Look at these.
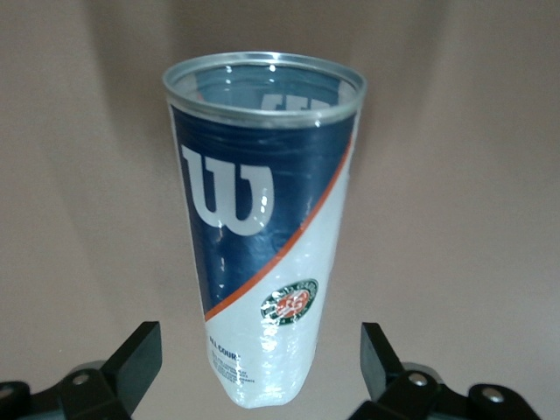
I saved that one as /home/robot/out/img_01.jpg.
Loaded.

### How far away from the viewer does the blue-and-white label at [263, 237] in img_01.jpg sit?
roughly 0.126 m

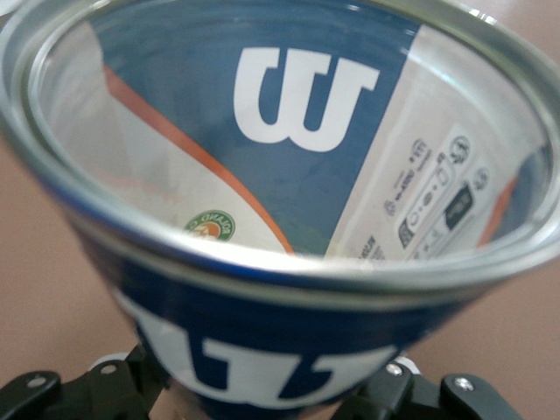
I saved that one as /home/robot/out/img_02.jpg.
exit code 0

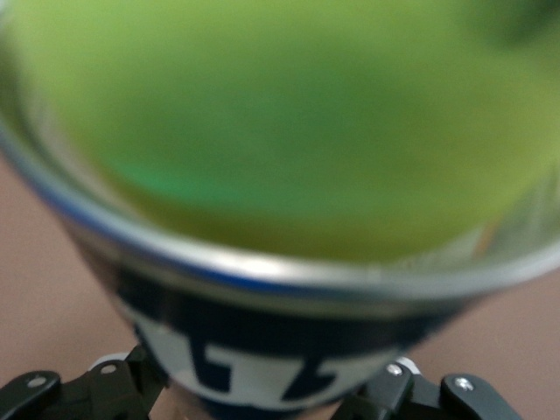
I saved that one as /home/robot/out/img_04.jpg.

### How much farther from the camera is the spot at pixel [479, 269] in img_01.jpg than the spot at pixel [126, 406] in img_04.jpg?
0.175 m

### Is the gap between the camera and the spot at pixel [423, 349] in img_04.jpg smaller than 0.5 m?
yes

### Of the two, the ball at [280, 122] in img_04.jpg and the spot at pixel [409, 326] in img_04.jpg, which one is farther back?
the spot at pixel [409, 326] in img_04.jpg

